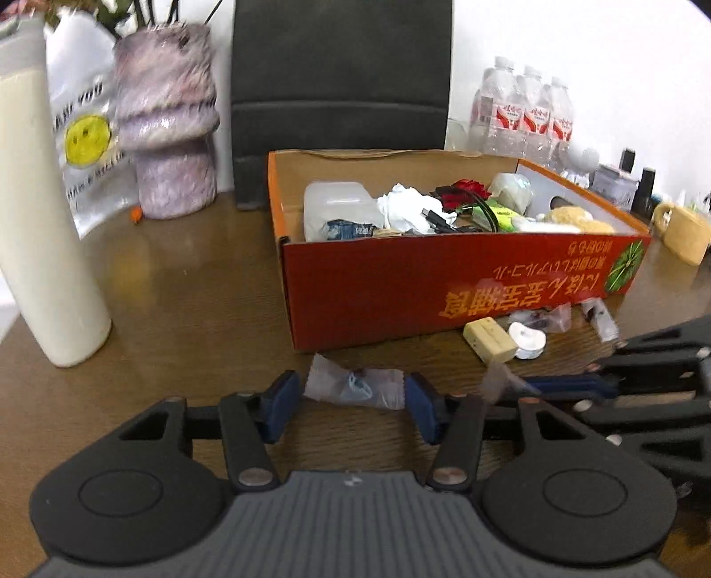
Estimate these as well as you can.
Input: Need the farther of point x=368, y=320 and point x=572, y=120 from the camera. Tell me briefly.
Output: Point x=572, y=120 is the farther one.
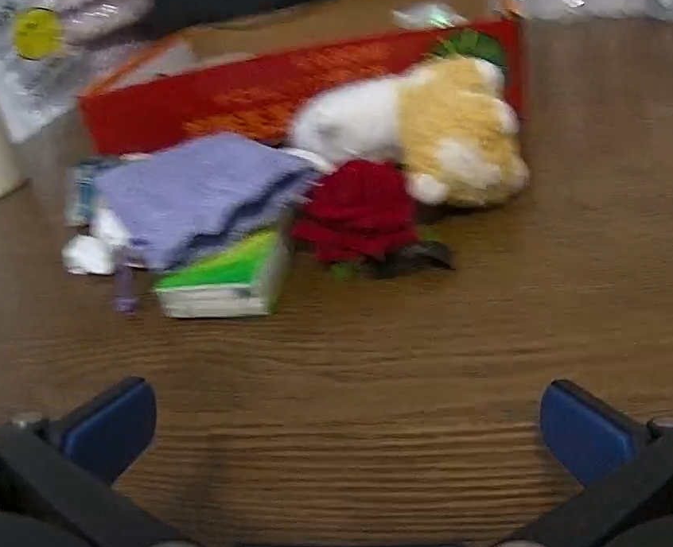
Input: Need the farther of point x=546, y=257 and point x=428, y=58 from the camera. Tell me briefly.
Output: Point x=428, y=58 is the farther one.
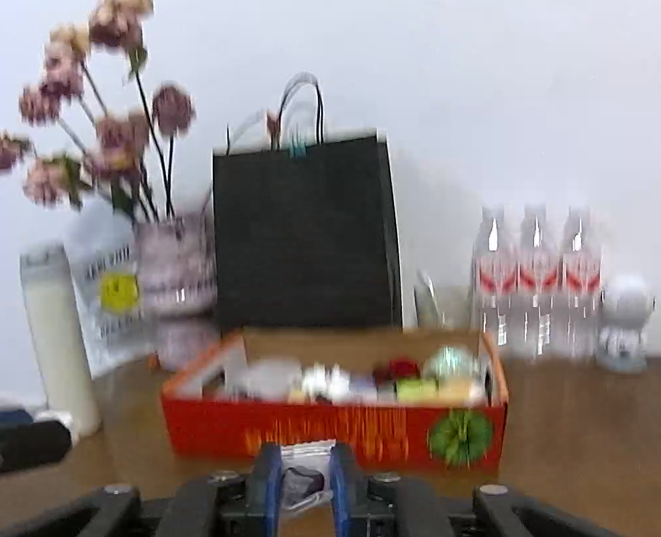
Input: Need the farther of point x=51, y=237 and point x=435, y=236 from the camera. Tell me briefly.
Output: Point x=51, y=237 is the farther one.
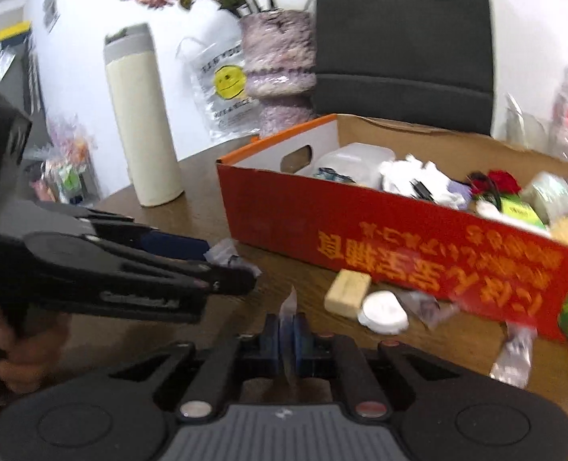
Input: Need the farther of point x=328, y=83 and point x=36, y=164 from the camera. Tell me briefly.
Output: Point x=36, y=164 is the farther one.
